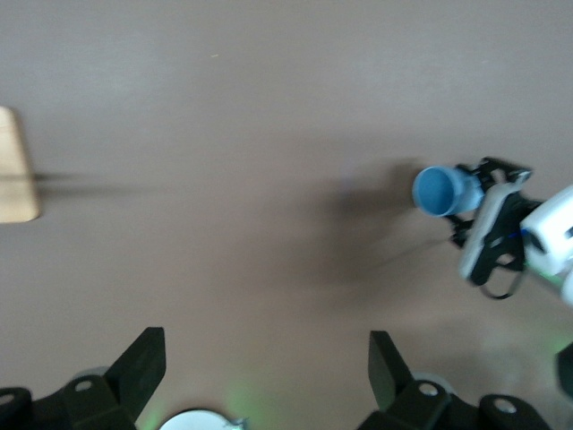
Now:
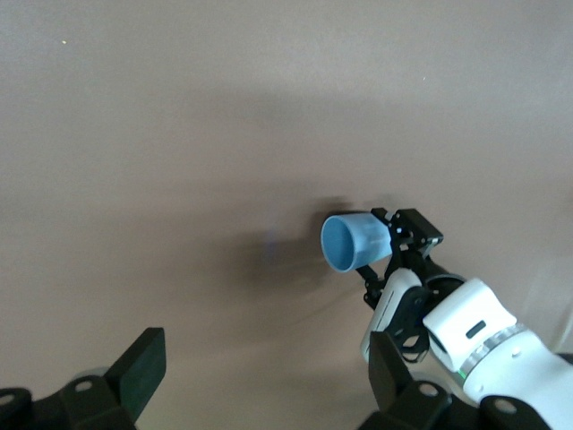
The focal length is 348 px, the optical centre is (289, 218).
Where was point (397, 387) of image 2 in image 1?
on the gripper
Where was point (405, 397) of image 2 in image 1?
on the gripper
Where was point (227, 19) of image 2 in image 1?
[319, 30]
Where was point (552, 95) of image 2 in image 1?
out of view
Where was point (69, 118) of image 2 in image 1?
[214, 107]
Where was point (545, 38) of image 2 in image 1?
out of view
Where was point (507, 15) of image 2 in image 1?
out of view
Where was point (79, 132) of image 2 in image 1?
[219, 116]
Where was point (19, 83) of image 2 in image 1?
[187, 85]
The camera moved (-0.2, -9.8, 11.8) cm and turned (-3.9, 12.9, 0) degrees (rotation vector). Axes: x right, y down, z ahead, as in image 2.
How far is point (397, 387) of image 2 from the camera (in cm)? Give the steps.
In image 1: it moves with the camera, so can't triangulate
Depth ~ 11.2 cm
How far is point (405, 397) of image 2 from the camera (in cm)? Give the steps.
In image 1: it moves with the camera, so can't triangulate
Depth ~ 10.1 cm
